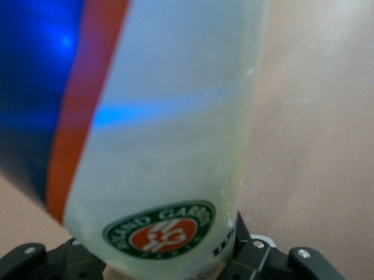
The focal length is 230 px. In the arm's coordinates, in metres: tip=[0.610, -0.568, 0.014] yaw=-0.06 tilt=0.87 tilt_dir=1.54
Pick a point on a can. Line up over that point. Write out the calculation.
Can: pixel (168, 134)
Where the gripper would land: (176, 235)
Gap right in the image ≈ 0.012 m (as if seen from straight overhead; perspective puts the point's pixel left of the landing spot)
Gap up in the image ≈ -0.029 m (as if seen from straight overhead; perspective puts the point's pixel above the landing spot)
Image right, in the arm's axes = (cos(yaw), sin(yaw)) = (cos(-0.06), sin(-0.06)) = (0.998, -0.060)
Image up, in the arm's axes = (-sin(yaw), cos(yaw)) = (0.060, 0.998)
Move = gap right · image right + gap up · image up = 0.012 · (0.998, -0.060) + (-0.029) · (0.060, 0.998) = (0.010, -0.030) m
Target = tip + move = (0.610, -0.568) + (0.010, -0.030) = (0.620, -0.598) m
Distance to move = √(0.010² + (-0.030)²) = 0.032 m
Already lined up (within 0.02 m)? 0.032 ≥ 0.02, so no
